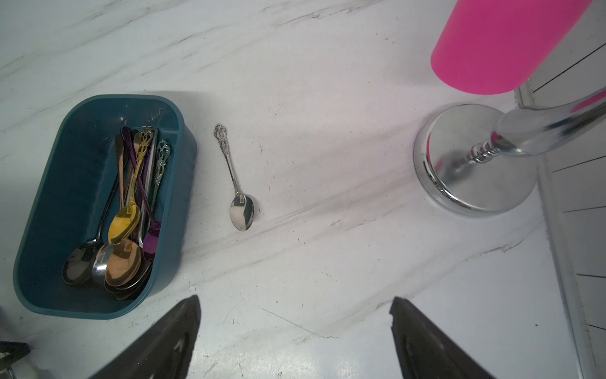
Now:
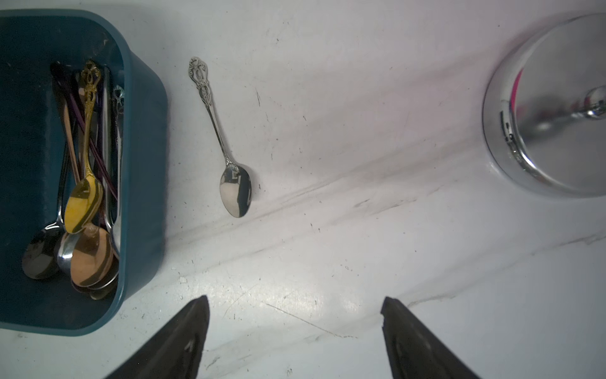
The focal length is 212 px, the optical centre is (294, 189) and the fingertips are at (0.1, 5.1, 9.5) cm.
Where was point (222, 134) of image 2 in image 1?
[234, 173]
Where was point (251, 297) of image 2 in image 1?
[248, 303]
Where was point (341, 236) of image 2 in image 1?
[321, 248]
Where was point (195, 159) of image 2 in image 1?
[213, 191]
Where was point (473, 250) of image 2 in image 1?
[422, 258]
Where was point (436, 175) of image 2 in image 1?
[388, 202]
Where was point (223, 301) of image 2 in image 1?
[224, 307]
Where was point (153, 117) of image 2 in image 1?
[188, 160]
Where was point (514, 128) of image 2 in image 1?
[433, 172]
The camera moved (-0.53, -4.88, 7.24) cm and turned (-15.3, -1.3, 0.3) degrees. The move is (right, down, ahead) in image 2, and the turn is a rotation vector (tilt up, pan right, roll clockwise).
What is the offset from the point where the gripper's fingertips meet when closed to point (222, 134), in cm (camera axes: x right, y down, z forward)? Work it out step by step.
Same point in image 1: (234, 173)
Lens distortion: small, but non-square pixels can throw off triangulation
Estimated depth ≈ 22.5 cm
Right of the camera ≈ -7.7 cm
Down from the camera ≈ -5.4 cm
Offset = (right, down, depth) − fingertips = (-7.7, -5.4, 22.5) − (0.1, 5.1, 9.5) = (-7.8, -10.5, 13.0) cm
Between the fingers? no
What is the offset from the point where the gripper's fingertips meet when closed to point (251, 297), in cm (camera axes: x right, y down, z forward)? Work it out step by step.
Same point in image 1: (248, 303)
Lens distortion: small
Corrected for the turn = (248, 303) rotated by (15.3, 1.3, -0.3) degrees = (258, 238)
Parallax in y = 238 − 297 = -59 px
Pixels from centre = 238 − 189 = 49 px
Depth = (focal length × move down − pixels from centre × move ahead) / parallax = (212 × (-4.88) − 49 × 7.24) / (-59) = (-1034.56 − 354.76) / (-59) = -1389.32 / (-59) = 23.5 cm
Right of the camera ≈ -4.8 cm
Down from the camera ≈ 11.1 cm
Offset = (right, down, depth) − fingertips = (-4.8, 11.1, 23.5) − (0.1, 5.1, 9.5) = (-4.9, 6.0, 14.0) cm
Between the fingers? no
